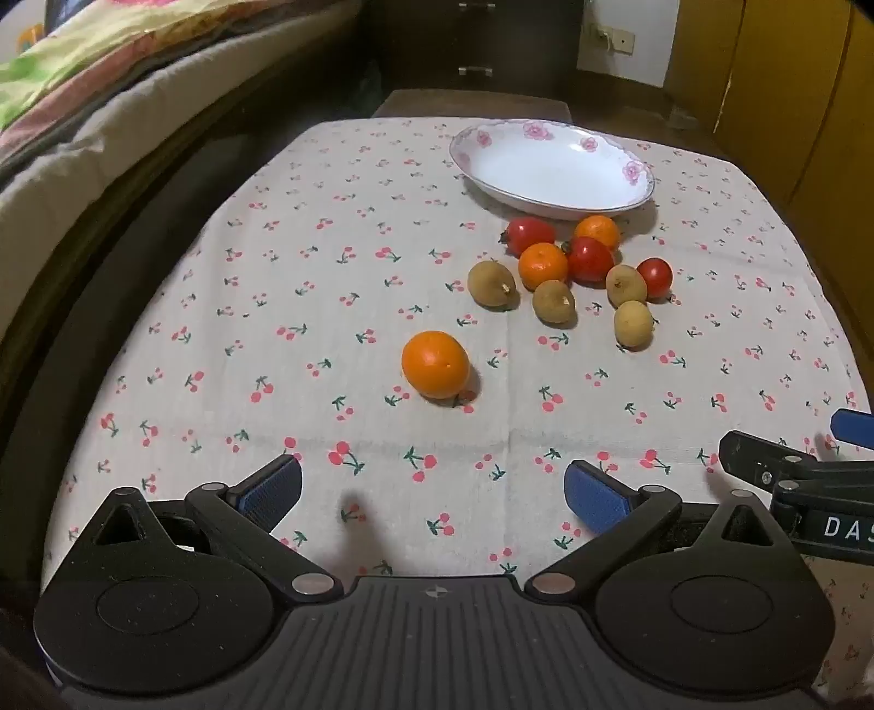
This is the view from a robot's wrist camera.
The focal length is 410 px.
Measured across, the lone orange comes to 3.6 centimeters.
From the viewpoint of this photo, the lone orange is 19.7 centimeters away.
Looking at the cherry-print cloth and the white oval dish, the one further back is the white oval dish.
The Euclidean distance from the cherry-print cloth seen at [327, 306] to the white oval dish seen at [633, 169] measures 30.4 centimeters.
